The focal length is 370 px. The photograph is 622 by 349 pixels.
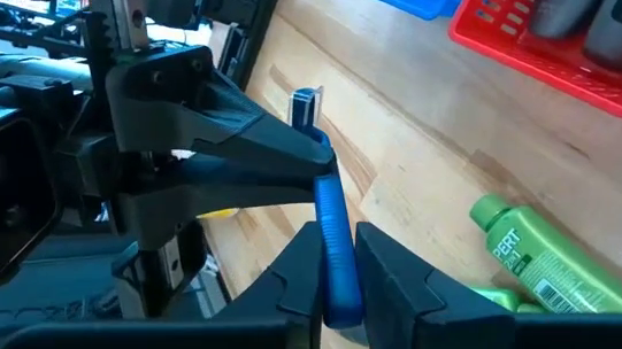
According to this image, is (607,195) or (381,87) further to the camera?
(381,87)

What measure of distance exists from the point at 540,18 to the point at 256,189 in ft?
0.66

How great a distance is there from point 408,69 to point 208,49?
0.678ft

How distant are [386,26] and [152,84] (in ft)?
0.86

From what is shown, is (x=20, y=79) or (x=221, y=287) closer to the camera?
(x=20, y=79)

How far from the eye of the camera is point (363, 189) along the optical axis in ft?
1.16

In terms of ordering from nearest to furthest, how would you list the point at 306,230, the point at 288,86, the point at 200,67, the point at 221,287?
1. the point at 306,230
2. the point at 200,67
3. the point at 288,86
4. the point at 221,287

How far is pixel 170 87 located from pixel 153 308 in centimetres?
10.5

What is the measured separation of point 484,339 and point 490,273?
244mm

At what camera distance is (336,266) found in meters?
0.09

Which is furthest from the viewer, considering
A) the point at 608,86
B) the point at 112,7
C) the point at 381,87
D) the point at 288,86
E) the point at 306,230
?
the point at 288,86

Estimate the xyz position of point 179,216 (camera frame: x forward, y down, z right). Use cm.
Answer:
(15.4, 1.7, -5.4)

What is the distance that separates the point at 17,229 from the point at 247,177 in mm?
81

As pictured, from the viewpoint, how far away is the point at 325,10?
412 mm

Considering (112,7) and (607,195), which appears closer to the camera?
(112,7)

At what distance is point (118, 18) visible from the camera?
0.14m

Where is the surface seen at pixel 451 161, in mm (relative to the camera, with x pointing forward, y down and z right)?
(284, -10, 107)

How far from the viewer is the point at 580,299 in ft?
0.63

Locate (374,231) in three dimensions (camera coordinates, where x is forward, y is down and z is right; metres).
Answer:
(0.098, 0.015, 0.017)

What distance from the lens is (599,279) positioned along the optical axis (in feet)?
0.63

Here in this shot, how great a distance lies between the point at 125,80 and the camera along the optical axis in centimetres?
12.2

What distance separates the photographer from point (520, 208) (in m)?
0.23

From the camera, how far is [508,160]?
0.822 feet
